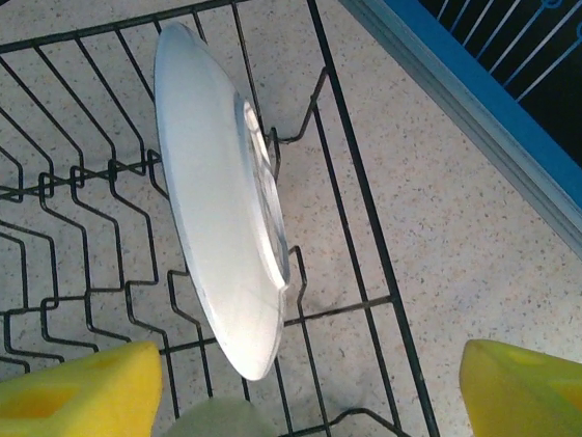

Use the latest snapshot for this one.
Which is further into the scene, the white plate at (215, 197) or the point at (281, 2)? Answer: the point at (281, 2)
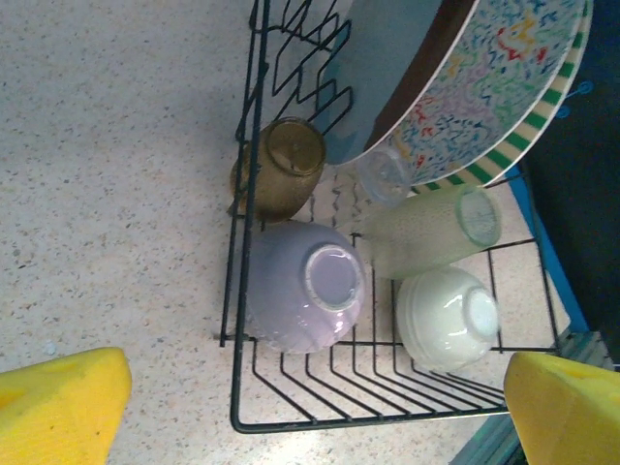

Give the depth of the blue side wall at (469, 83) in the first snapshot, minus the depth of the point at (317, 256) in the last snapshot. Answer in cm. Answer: 9.4 cm
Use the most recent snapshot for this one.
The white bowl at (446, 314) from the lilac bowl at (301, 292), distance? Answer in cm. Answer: approx. 17.0 cm
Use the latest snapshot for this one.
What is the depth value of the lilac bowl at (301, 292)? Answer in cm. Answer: approx. 28.3 cm
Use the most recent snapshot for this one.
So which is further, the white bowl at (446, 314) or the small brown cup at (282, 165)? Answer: the white bowl
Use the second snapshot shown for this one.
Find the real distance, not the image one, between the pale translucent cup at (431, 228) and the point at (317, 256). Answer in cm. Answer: approx. 11.6 cm
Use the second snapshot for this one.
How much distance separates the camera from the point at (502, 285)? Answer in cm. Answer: approx. 54.2 cm
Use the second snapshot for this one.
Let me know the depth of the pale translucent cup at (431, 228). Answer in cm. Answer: approx. 33.6 cm
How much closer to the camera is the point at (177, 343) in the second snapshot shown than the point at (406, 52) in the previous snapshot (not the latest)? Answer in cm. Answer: 8.5 cm
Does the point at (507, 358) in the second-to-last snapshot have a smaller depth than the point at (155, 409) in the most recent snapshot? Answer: yes
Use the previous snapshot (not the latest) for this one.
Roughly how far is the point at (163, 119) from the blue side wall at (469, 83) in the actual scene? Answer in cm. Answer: approx. 33.3 cm
